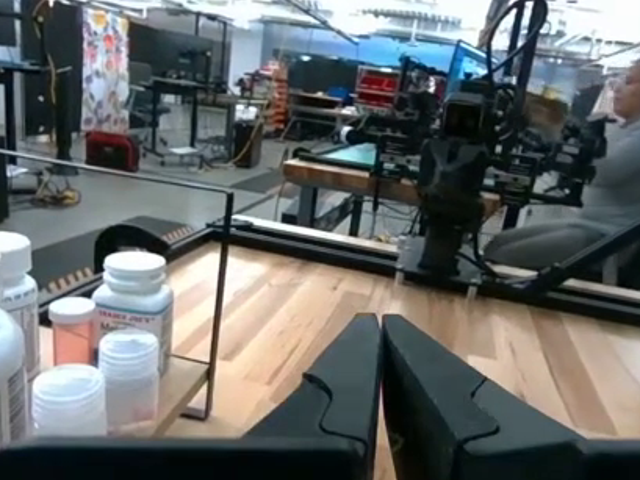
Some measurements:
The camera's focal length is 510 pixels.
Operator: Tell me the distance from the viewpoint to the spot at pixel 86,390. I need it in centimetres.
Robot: 25.7 cm
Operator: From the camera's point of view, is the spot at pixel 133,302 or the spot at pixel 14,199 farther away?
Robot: the spot at pixel 14,199
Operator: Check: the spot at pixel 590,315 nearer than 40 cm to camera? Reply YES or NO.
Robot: NO
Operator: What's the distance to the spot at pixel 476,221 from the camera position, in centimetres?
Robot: 73.3 cm
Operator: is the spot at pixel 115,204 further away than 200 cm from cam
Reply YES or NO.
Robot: YES
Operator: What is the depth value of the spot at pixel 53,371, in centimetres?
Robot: 25.9 cm
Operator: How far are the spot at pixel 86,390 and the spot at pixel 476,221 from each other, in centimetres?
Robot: 59.8 cm
